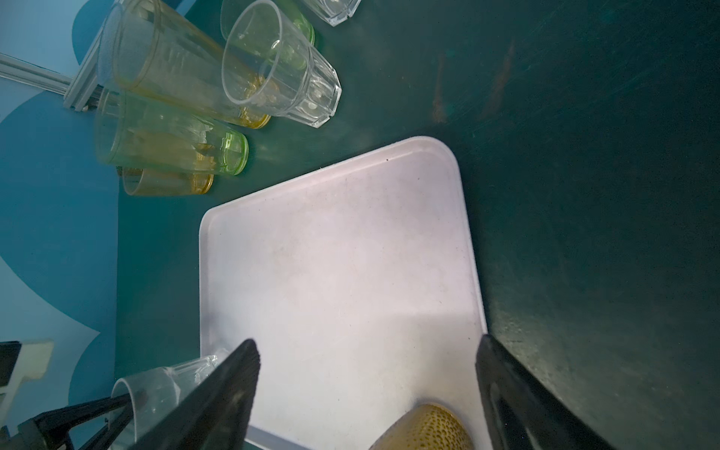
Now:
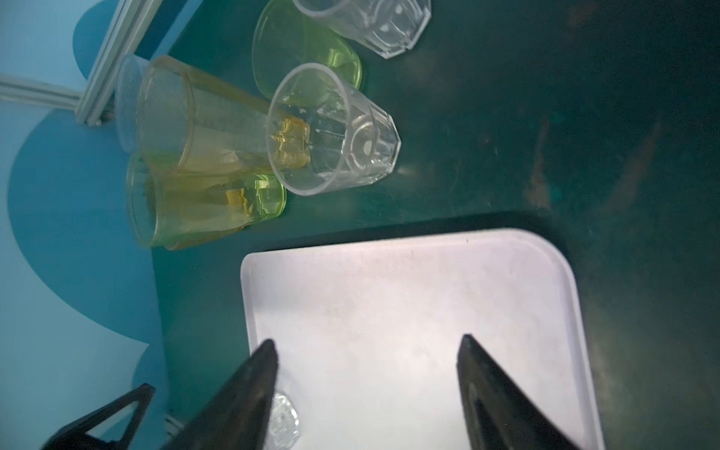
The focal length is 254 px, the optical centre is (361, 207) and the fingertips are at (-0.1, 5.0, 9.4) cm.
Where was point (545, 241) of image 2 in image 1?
[441, 144]
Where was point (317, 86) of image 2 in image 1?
[269, 29]
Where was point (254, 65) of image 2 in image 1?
[222, 21]
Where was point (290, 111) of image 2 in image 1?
[247, 61]
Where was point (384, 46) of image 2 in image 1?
[331, 13]
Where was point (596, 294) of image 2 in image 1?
[478, 185]
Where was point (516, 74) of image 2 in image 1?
[422, 25]
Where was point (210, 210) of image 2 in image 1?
[171, 142]
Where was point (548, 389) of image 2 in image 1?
[446, 274]
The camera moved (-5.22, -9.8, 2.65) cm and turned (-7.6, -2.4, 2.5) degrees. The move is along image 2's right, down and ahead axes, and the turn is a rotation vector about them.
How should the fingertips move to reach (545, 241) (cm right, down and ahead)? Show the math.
Match in image 1: (441, 144)
Lens distortion: small
With the camera's turn undone = (441, 144) rotated by (7.6, 2.4, -2.5) degrees = (453, 102)
Shift in y = 102 - 241 = -139 px
Pixels from centre = 102 - 207 = -105 px
Depth = (focal length * move down - pixels from centre * move ahead) / shift = (254 * (-9.8) - (-105) * 2.65) / (-139) = (-2489.2 - (-278.25)) / (-139) = -2210.95 / (-139) = 15.9 cm
Right of the camera = (x - centre x) * depth / focal length = (545 - 361) * 15.9 / 254 = 11.5 cm
Down from the camera = (y - centre y) * depth / focal length = (241 - 207) * 15.9 / 254 = 2.1 cm
From the fingertips = (right, down, depth) - fingertips = (11.5, 2.1, 15.9) - (-0.1, 5.0, 9.4) = (11.6, -2.9, 6.5) cm
If I closed now, would that point be between the fingertips? no
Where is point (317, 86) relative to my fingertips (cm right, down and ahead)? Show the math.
Match in image 1: (269, 29)
Lens distortion: small, but non-square pixels can throw off triangulation
Estimated depth ~ 18.9 cm
Right of the camera ~ -3.3 cm
Down from the camera ~ -8.4 cm
From the fingertips = (right, down, depth) - fingertips = (-3.3, -8.4, 18.9) - (-0.1, 5.0, 9.4) = (-3.2, -13.4, 9.5) cm
If I closed now, would that point be between the fingertips? no
